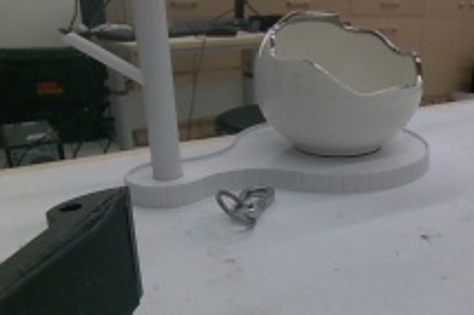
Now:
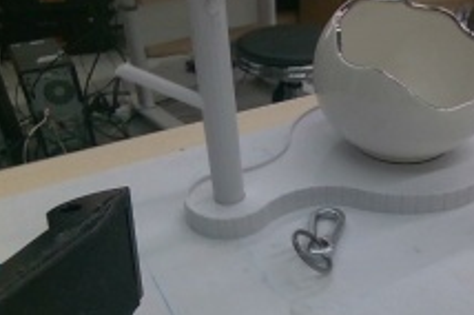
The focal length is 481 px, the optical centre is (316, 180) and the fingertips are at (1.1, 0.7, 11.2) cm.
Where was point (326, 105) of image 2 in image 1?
[269, 111]
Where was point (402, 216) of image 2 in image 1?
[330, 195]
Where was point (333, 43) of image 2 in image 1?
[267, 46]
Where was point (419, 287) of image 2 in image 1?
[335, 237]
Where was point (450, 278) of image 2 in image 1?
[366, 232]
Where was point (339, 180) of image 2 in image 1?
[273, 165]
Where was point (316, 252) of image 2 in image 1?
[241, 212]
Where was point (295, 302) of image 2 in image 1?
[213, 247]
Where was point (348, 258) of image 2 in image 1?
[272, 220]
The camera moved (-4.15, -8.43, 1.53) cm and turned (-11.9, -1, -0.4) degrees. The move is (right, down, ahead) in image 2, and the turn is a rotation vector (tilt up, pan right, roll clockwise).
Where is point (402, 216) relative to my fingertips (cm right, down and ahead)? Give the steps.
Same point in image 1: (330, 195)
Lens distortion: small
Without the rotation = (330, 195) rotated by (11.9, 1, 0.4) degrees = (339, 94)
Disparity in y = 94 - 216 = -122 px
Pixels from centre = 94 - 180 = -86 px
Depth = (focal length · move down - pixels from centre · move ahead) / disparity = (481 · (-8.43) - (-86) · 1.53) / (-122) = (-4054.83 - (-131.58)) / (-122) = -3923.25 / (-122) = 32.2 cm
Right of the camera = (x - centre x) · depth / focal length = (402 - 316) · 32.2 / 481 = 5.8 cm
Down from the camera = (y - centre y) · depth / focal length = (216 - 180) · 32.2 / 481 = 2.4 cm
Offset = (right, down, depth) - fingertips = (5.8, 2.4, 32.2) - (1.1, 0.7, 11.2) = (4.7, 1.7, 21.0) cm
Between the fingers? no
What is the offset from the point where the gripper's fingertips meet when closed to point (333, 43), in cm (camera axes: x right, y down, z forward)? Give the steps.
Same point in image 1: (267, 46)
Lens distortion: small
Without the rotation = (267, 46) rotated by (11.9, 1, 0.4) degrees = (273, -70)
Disparity in y = -70 - 43 = -113 px
Pixels from centre = -70 - 180 = -250 px
Depth = (focal length · move down - pixels from centre · move ahead) / disparity = (481 · (-8.43) - (-250) · 1.53) / (-113) = (-4054.83 - (-382.5)) / (-113) = -3672.33 / (-113) = 32.5 cm
Right of the camera = (x - centre x) · depth / focal length = (333 - 316) · 32.5 / 481 = 1.1 cm
Down from the camera = (y - centre y) · depth / focal length = (43 - 180) · 32.5 / 481 = -9.3 cm
Offset = (right, down, depth) - fingertips = (1.1, -9.3, 32.5) - (1.1, 0.7, 11.2) = (0.0, -10.0, 21.3) cm
Between the fingers? no
